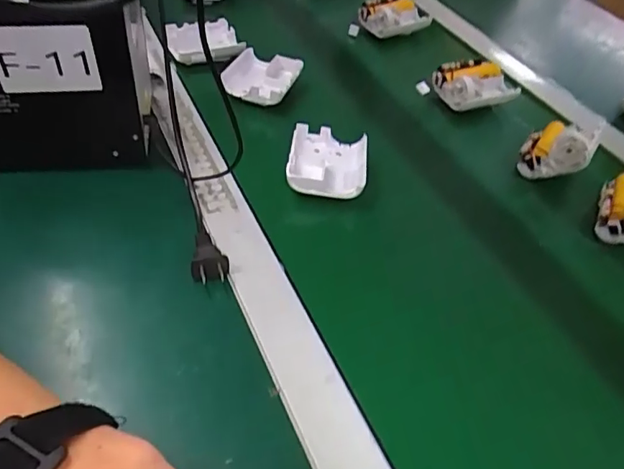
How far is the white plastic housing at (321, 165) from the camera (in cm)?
50.1
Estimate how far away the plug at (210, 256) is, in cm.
40.7
